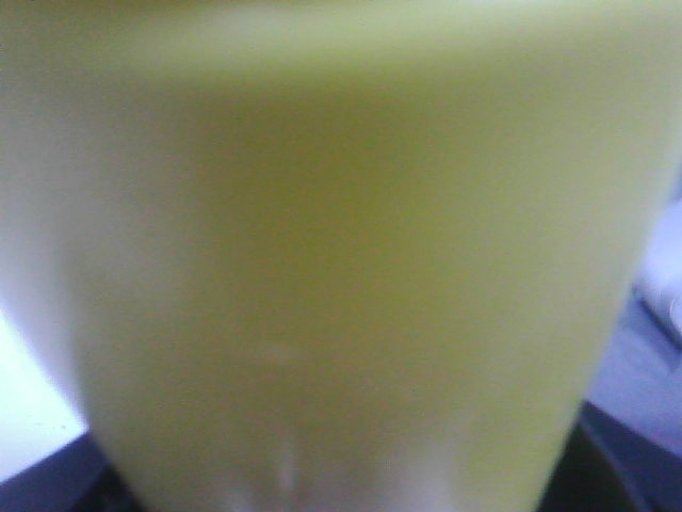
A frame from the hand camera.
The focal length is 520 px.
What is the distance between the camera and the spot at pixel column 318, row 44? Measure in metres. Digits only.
0.119
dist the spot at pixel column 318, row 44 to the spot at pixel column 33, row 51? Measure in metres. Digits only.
0.067
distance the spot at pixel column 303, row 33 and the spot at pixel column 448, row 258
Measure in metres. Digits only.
0.072
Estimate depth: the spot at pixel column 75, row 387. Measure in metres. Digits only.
0.070
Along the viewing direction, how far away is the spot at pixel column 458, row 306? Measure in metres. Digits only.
0.089
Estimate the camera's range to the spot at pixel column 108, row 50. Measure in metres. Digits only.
0.076
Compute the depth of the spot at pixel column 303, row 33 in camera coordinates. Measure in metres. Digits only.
0.122
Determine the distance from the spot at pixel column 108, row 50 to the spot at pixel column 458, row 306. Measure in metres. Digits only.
0.067
